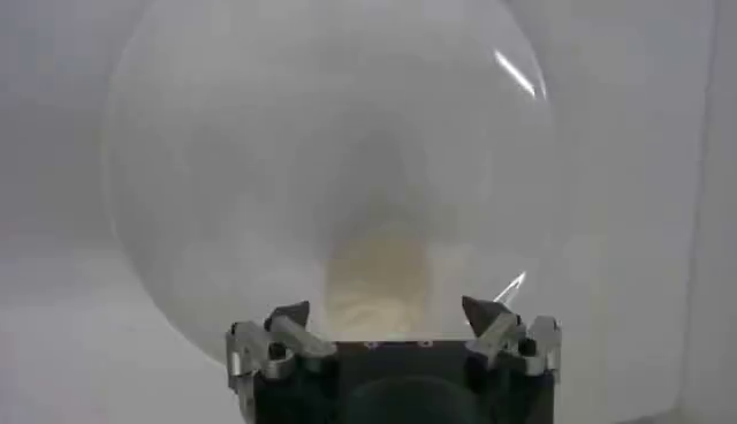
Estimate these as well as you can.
The estimated depth of the bun at <374, 282> from the camera is eleven inches.
The bun at <374, 282> and the surface at <375, 176> sit about three inches from each other.
The photo places the surface at <0, 221> at a depth of nine inches.
Between the surface at <524, 167> and the surface at <577, 248>, the distance is four inches.
